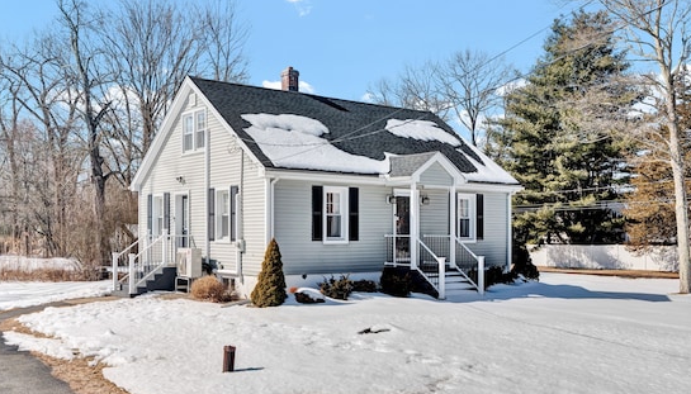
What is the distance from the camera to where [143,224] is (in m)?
22.3

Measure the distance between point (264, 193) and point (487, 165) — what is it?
33.7 feet

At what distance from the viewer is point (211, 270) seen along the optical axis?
60.9 feet

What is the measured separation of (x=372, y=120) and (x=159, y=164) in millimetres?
7868

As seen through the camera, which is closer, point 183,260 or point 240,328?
point 240,328

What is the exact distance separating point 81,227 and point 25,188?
1724 centimetres

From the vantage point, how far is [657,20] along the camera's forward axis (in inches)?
896

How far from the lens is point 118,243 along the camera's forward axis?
1071 inches

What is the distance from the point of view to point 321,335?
11.7m

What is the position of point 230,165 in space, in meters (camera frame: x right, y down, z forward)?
(-3.45, -0.95, 18.25)

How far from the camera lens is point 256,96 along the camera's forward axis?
20.5 metres

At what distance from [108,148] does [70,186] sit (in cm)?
332

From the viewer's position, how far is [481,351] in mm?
10416

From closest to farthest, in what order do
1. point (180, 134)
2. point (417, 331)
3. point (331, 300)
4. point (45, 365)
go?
point (45, 365), point (417, 331), point (331, 300), point (180, 134)

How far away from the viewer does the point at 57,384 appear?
8422mm

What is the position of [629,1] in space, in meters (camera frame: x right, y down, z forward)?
(10.13, -6.97, 22.24)

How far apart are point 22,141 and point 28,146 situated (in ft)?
5.08

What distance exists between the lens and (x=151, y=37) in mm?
34675

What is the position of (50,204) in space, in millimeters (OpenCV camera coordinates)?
(-17403, 451, 35619)

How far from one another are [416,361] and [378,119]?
1460 centimetres

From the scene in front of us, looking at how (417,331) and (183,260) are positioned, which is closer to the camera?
(417,331)

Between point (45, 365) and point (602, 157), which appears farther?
point (602, 157)

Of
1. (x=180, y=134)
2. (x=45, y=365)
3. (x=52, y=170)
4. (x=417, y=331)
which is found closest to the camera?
(x=45, y=365)
